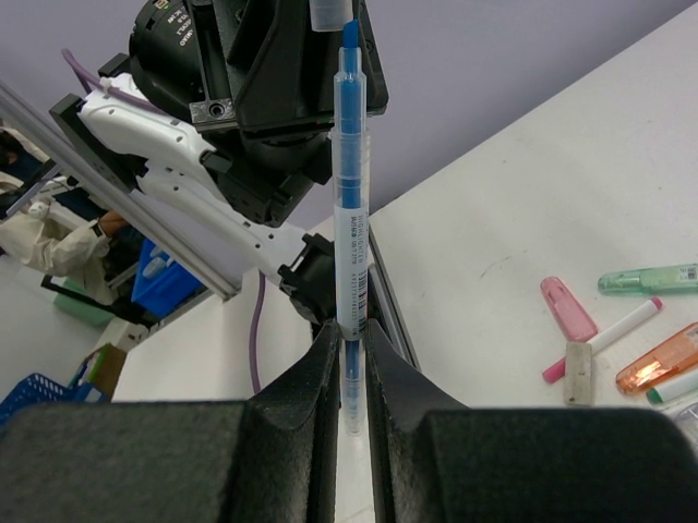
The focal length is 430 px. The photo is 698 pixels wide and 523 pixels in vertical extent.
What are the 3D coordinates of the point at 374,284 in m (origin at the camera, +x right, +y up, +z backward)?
(0.024, -0.024, -0.615)

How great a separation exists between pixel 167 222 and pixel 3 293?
239.8 cm

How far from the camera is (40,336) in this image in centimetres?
246.4

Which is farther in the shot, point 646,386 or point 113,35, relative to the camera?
point 113,35

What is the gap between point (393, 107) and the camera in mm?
697

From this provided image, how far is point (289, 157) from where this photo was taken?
0.881 ft

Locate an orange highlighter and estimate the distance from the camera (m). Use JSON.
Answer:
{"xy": [661, 371], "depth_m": 0.339}

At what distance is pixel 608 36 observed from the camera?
686 mm

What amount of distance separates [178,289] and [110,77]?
0.724 metres

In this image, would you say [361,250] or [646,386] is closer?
[361,250]

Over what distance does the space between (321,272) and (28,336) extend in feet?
8.836

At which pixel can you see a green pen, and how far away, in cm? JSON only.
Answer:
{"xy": [648, 280], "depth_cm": 39.1}

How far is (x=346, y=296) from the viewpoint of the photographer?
5.17 inches

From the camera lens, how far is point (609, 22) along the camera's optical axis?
0.674 metres

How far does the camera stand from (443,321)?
0.512 metres

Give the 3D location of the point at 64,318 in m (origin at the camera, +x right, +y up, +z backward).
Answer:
(-1.818, -0.314, -2.633)

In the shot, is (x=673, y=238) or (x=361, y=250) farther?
(x=673, y=238)

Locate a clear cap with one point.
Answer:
(331, 11)

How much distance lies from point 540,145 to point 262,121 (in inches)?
22.25

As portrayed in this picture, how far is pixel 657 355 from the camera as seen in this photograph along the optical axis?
0.347 m
